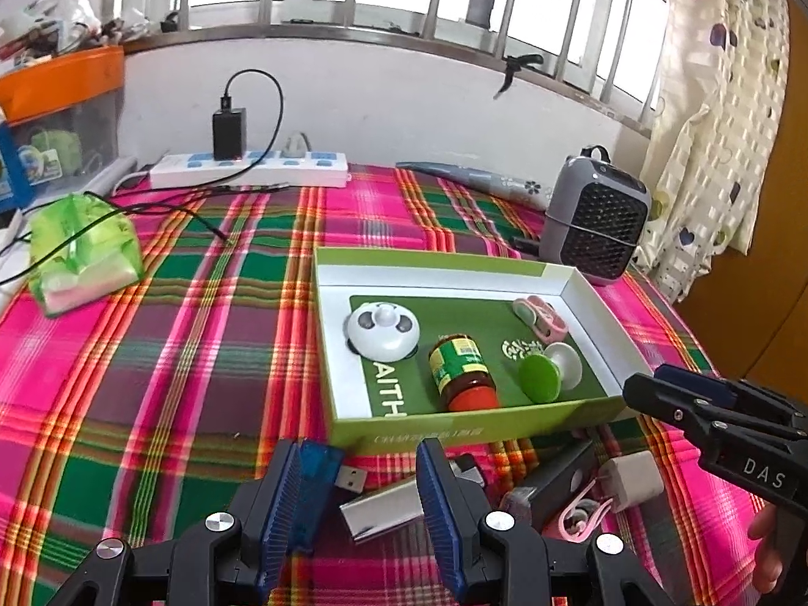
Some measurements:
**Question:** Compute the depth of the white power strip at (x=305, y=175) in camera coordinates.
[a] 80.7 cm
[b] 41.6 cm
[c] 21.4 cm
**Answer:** b

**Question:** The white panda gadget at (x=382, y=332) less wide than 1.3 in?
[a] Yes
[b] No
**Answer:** b

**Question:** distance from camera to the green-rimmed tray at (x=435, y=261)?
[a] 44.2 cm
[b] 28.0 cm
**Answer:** b

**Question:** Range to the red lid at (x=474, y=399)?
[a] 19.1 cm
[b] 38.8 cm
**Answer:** a

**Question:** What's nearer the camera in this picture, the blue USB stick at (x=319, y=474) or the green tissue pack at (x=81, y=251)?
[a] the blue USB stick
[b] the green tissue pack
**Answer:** a

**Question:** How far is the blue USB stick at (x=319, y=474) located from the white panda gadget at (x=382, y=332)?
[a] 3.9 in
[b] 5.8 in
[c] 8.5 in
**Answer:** a

